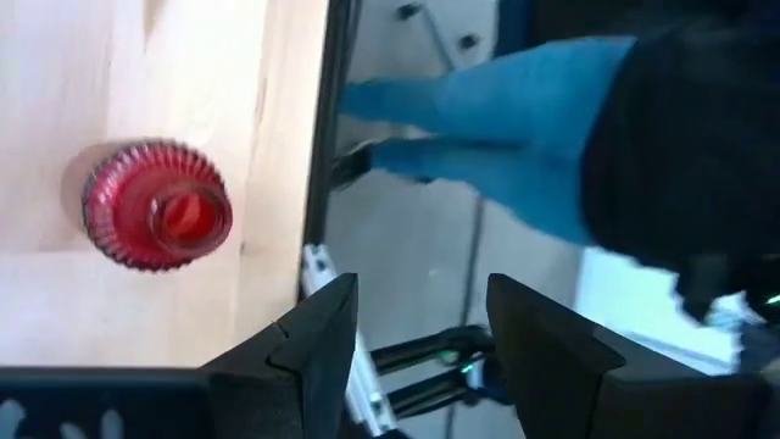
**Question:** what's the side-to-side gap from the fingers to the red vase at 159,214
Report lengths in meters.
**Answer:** Left: 0.097 meters

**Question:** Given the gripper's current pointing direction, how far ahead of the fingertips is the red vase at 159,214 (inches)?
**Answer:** 1.7 inches

